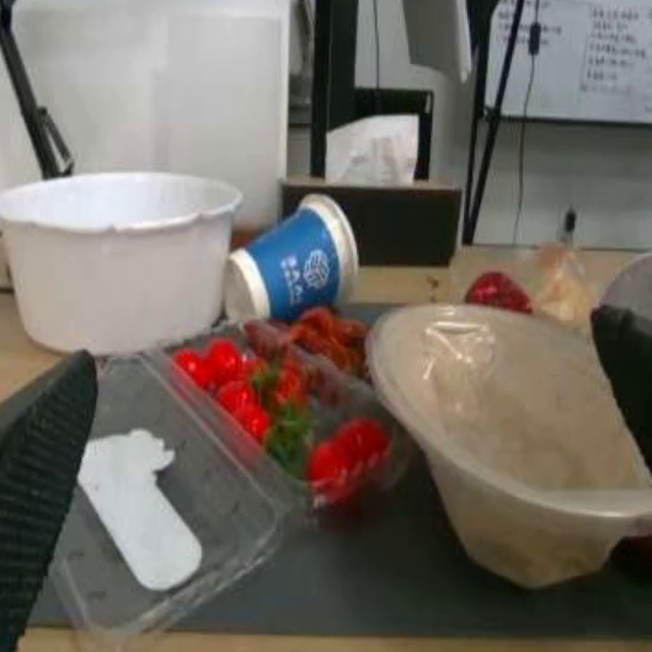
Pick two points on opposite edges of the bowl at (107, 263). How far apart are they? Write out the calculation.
Real size ≈ 17.6 cm
Opposite edges: (10, 266), (226, 260)
Size in pixels = √((226 - 10)² + (266 - 260)²) = 216 px
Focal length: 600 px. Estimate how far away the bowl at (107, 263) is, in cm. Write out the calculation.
Distance = focal length × real size / size in pixels = 600 × 17.6 / 216 = 48.9 cm
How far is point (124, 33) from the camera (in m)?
0.792
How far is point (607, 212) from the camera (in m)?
2.991
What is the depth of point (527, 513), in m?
0.227
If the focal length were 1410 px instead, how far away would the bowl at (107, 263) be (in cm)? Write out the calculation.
Distance = focal length × real size / size in pixels = 1410 × 17.6 / 216 = 114.9 cm
